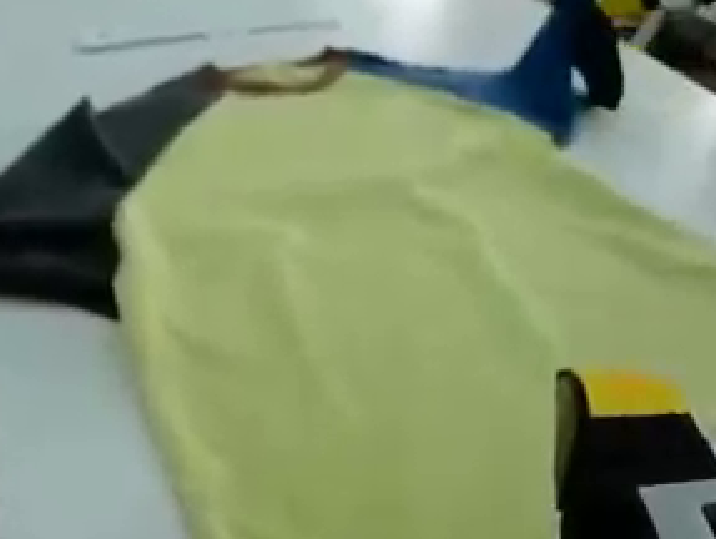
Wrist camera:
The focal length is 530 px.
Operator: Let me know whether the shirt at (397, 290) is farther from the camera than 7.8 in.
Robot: Yep.
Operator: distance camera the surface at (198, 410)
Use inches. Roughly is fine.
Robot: 8 in.
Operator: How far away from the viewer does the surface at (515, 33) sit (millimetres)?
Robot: 612 mm.
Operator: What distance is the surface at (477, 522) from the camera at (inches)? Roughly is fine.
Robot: 7 in.
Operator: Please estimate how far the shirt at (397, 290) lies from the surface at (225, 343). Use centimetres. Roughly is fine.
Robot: 9 cm.
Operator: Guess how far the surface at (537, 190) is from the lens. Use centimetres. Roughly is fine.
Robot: 34 cm.
